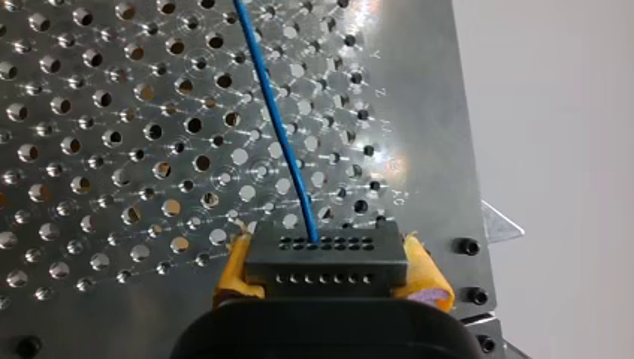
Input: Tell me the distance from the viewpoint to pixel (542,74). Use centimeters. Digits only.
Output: 28.0
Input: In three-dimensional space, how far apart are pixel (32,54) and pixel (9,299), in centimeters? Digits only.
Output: 12.2
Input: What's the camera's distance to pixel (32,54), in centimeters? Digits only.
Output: 21.9
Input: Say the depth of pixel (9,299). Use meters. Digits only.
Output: 0.226
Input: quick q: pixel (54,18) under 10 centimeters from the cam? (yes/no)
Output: no
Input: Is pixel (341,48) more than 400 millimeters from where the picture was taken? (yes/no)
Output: no
